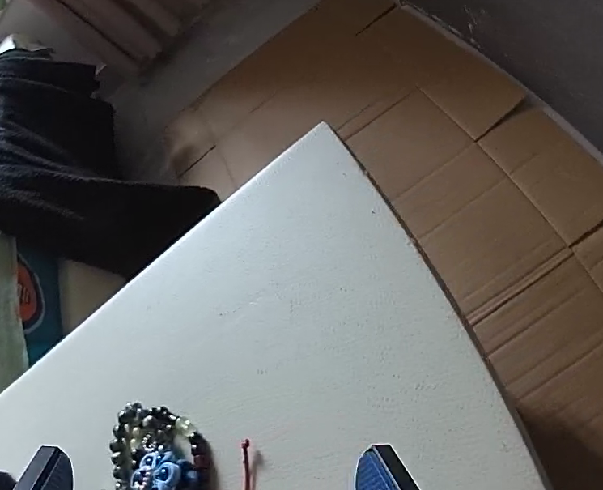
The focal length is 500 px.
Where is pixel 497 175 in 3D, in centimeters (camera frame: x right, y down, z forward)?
(30.6, -11.5, 73.2)

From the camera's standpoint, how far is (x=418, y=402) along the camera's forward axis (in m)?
0.203

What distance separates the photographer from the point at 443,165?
0.792 meters

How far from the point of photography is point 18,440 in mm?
342

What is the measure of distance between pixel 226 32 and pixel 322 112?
0.579 metres

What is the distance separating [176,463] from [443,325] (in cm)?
15.2

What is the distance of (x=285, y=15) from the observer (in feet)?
4.116

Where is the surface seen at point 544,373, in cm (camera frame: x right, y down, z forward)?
(31.4, 14.7, 56.6)

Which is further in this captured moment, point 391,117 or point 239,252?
point 391,117

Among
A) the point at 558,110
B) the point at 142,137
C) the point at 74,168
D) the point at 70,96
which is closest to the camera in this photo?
the point at 558,110

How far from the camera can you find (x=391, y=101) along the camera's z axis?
91.7 cm

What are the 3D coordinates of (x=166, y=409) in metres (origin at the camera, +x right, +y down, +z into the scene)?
(-0.078, 0.096, 0.274)

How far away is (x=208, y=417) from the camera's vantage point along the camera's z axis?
0.259 metres

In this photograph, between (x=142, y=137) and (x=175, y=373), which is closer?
(x=175, y=373)

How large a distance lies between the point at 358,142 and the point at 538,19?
423mm

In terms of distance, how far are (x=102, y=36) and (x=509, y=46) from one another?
1.171 meters

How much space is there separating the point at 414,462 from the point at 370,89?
87.4 centimetres

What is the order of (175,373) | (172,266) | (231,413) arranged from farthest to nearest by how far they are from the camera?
(172,266)
(175,373)
(231,413)

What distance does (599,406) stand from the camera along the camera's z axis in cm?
50.8

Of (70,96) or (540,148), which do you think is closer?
(540,148)

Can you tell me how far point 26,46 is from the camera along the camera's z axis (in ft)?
3.866

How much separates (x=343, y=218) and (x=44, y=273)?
628 millimetres

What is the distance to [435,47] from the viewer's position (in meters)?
0.925
